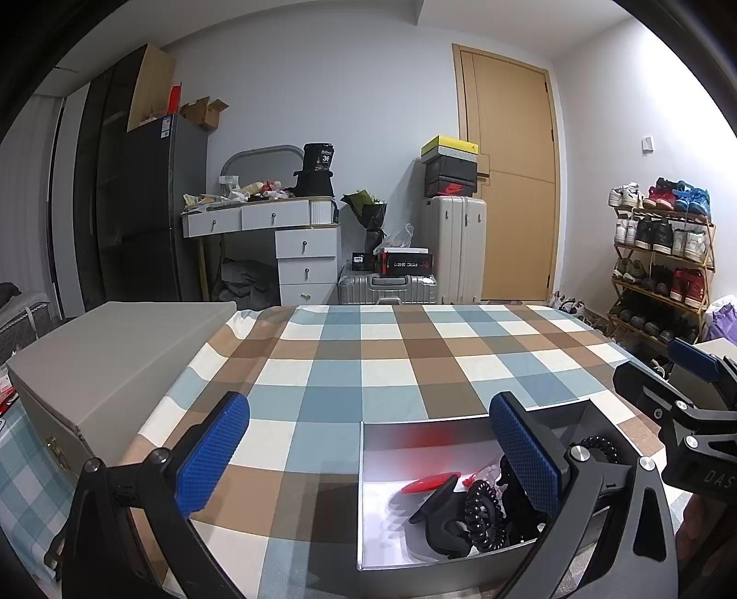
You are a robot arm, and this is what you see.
<question>From this vantage point, how far off is the spot at pixel (362, 255), in metres?</question>
<answer>1.45 m</answer>
<question>Is it the spot at pixel (175, 122) or the open grey box at (415, 424) that's farther from the camera?</question>
<answer>The spot at pixel (175, 122)</answer>
<question>What's the depth of the spot at pixel (238, 201) in this frame, in metres?</question>
<answer>1.36 m</answer>
<question>Give the 3D distance separating the spot at pixel (420, 129) and the open grey box at (415, 424). In metres, please.</question>
<answer>2.02 m</answer>
<question>Report the depth value at the spot at pixel (539, 116). In metres, please.</question>
<answer>1.56 m</answer>
<question>Depth reading at the spot at pixel (440, 535), in metres?</question>
<answer>0.12 m</answer>
